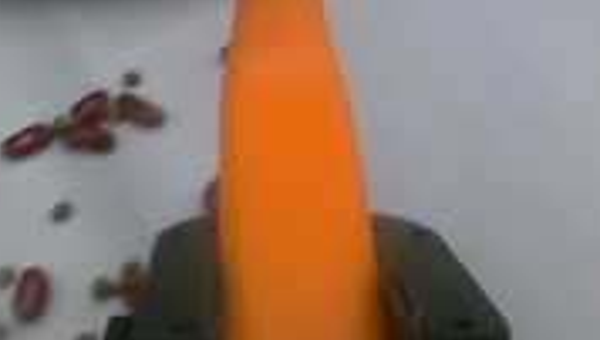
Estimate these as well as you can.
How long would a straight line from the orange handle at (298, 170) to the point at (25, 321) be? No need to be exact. approx 112 mm
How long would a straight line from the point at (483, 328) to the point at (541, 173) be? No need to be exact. approx 173 mm
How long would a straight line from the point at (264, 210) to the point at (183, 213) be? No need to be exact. approx 116 mm
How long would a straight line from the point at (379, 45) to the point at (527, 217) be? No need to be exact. approx 81 mm
